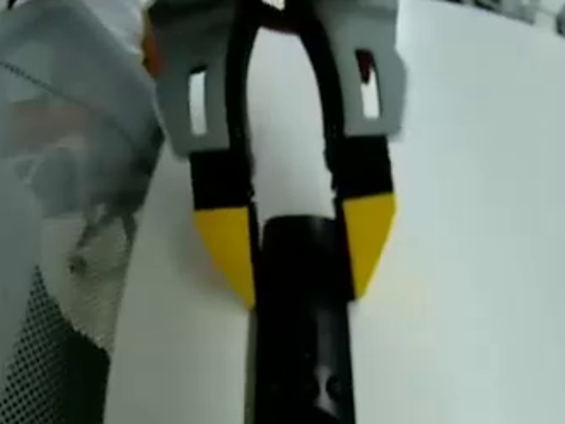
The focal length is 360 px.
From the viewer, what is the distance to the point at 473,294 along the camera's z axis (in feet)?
0.514

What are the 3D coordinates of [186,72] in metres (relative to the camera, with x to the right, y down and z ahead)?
(-0.037, -0.057, 0.132)

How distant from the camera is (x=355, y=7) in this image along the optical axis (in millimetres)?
121

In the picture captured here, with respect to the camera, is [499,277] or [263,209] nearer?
[499,277]

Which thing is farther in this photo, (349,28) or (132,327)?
(132,327)

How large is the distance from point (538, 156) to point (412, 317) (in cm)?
19.7

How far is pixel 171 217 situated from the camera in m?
0.200

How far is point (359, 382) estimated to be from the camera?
13.1 cm

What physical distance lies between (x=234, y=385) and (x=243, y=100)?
11.7cm

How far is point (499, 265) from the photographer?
168mm

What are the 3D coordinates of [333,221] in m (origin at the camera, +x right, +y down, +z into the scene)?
(0.025, 0.004, 0.174)

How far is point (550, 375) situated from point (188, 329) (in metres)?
0.173

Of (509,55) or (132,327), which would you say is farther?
(509,55)

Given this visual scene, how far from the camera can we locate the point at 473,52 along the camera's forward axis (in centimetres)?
39.7

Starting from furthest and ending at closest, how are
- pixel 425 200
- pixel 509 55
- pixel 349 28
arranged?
1. pixel 509 55
2. pixel 425 200
3. pixel 349 28

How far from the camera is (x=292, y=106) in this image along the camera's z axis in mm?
279

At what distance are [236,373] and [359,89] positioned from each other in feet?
0.400

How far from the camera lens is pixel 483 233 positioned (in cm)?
18.3

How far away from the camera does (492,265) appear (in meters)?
0.168

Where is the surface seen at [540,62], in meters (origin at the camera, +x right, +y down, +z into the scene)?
(0.369, -0.261, 0.415)

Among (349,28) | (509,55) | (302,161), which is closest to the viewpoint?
(349,28)

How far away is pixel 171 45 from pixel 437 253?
0.157 meters

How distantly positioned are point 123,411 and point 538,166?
310 millimetres
